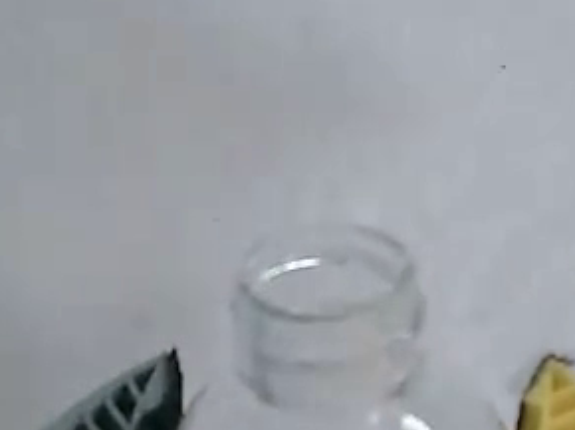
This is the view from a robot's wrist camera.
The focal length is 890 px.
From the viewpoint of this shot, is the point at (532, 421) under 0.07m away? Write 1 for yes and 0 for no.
0

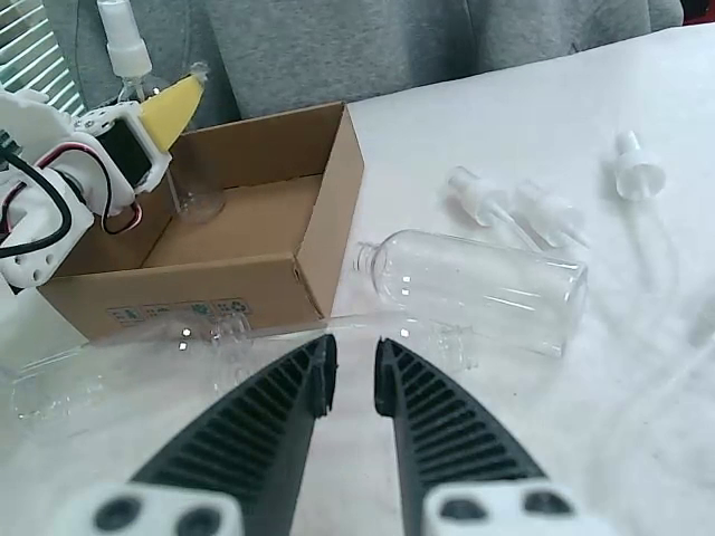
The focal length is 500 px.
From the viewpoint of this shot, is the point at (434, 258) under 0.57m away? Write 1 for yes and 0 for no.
1

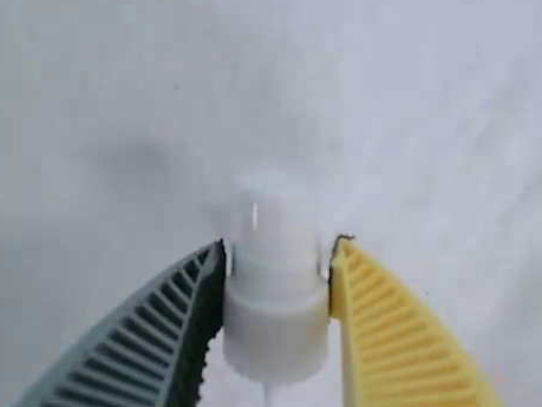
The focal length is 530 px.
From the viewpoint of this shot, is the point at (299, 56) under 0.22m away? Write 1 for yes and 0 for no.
1

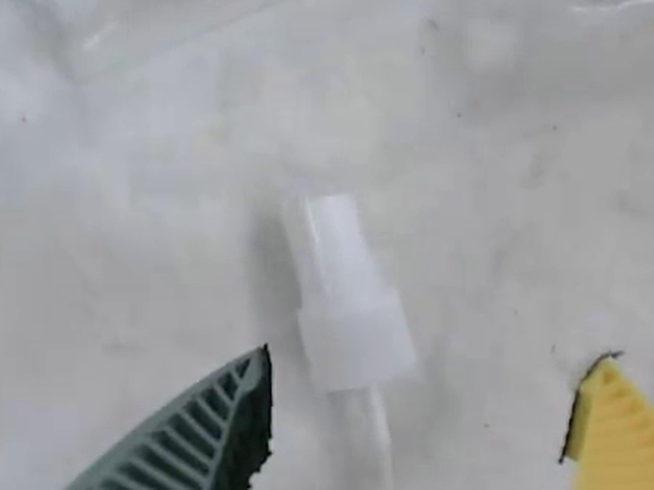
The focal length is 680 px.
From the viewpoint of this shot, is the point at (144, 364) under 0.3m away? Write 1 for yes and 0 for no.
1

